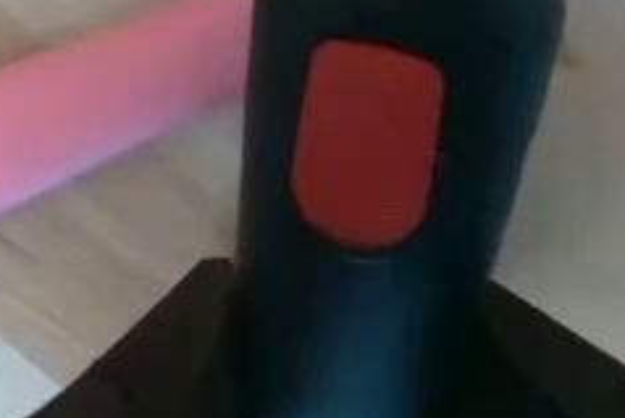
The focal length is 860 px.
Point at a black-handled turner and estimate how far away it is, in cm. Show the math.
Position in the image: (392, 174)
Edges: (244, 133), (524, 156)
Size in pixels = √((524 - 244)² + (156 - 133)²) = 281 px
True size ≈ 2.5 cm
Depth = focal length · true size / size in pixels = 860 · 2.5 / 281 = 7.7 cm
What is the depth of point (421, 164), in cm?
7.3
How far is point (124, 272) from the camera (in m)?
0.116
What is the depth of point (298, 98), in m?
0.074
